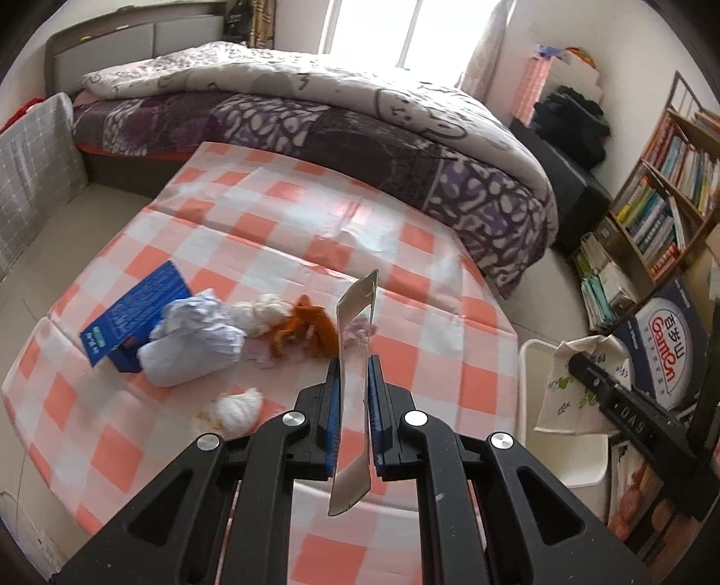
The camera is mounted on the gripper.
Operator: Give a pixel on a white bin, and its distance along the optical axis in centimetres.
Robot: column 526, row 406, 28.7cm
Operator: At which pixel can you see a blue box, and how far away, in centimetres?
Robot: column 136, row 311, 22.5cm
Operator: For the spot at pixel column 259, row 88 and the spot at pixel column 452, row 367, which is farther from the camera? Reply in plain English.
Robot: When the spot at pixel column 259, row 88 and the spot at pixel column 452, row 367 are compared by camera distance, the farther is the spot at pixel column 259, row 88.
